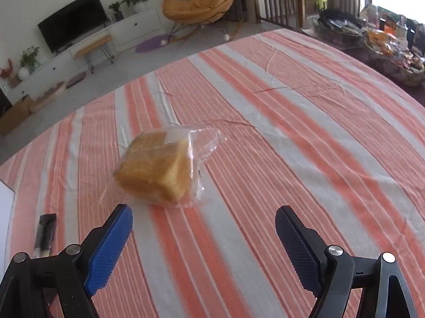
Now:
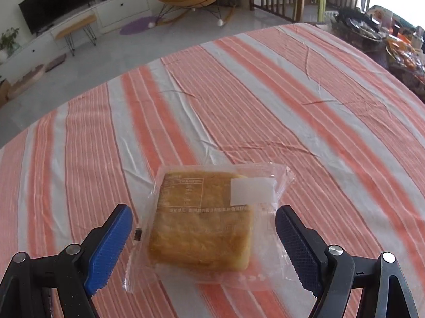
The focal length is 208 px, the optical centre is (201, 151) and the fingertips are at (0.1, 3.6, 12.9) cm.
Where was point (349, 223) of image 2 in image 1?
[278, 175]
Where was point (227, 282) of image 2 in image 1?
[167, 203]
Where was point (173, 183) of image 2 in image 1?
[138, 139]
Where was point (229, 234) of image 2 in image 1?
[160, 160]
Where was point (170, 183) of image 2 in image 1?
[136, 139]
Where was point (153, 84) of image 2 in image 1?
[146, 89]
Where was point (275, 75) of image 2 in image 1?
[237, 73]
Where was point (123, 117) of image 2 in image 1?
[122, 112]
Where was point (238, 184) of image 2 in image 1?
[172, 134]
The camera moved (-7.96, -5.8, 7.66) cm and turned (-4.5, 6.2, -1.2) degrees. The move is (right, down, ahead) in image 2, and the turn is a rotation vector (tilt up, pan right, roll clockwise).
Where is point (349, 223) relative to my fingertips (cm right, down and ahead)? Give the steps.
In image 1: (278, 175)
Lens distortion: too large to triangulate
Depth by eye ≈ 15.1 cm
Right of the camera ≈ 13.9 cm
Down from the camera ≈ 6.8 cm
From the fingertips = (right, down, depth) - fingertips = (13.9, 6.8, 15.1) - (0.1, 3.6, 12.9) = (13.8, 3.2, 2.2) cm
Is that point where the fingertips would close? no
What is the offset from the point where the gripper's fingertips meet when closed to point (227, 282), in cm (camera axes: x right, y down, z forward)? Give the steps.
In image 1: (167, 203)
Lens distortion: too large to triangulate
Depth by eye ≈ 14.3 cm
Right of the camera ≈ 2.1 cm
Down from the camera ≈ 10.7 cm
From the fingertips = (right, down, depth) - fingertips = (2.1, 10.7, 14.3) - (0.1, 3.6, 12.9) = (2.0, 7.1, 1.4) cm
Is that point where the fingertips would close? no
